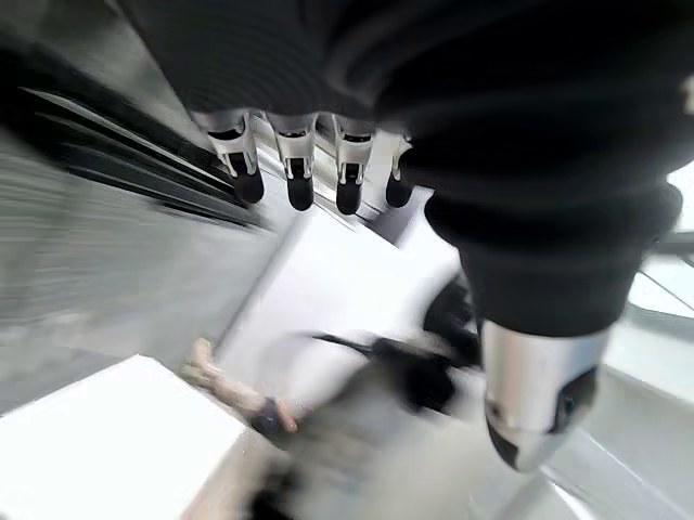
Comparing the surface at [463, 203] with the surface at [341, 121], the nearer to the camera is the surface at [463, 203].
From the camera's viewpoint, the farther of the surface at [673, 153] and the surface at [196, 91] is the surface at [196, 91].
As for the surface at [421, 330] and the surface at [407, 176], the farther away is the surface at [421, 330].
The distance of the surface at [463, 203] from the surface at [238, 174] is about 0.126 m.
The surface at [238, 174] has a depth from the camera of 0.159 m.
